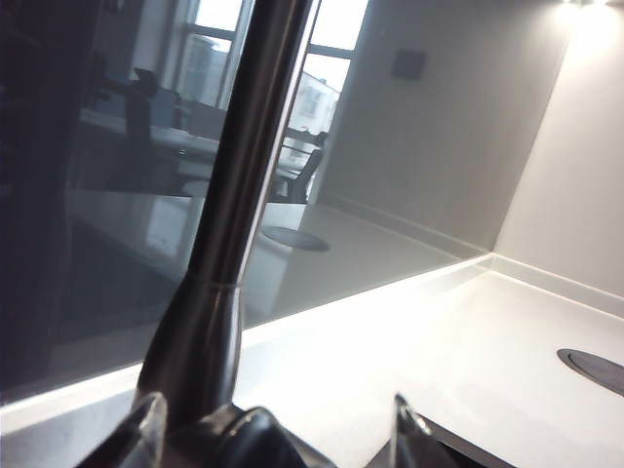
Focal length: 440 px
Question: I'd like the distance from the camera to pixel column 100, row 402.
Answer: 23.9cm

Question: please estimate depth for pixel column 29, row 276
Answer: 20.6cm

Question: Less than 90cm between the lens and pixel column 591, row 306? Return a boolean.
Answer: false

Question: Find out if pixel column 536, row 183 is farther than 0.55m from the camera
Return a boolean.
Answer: true

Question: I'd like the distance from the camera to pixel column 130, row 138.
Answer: 22.5cm

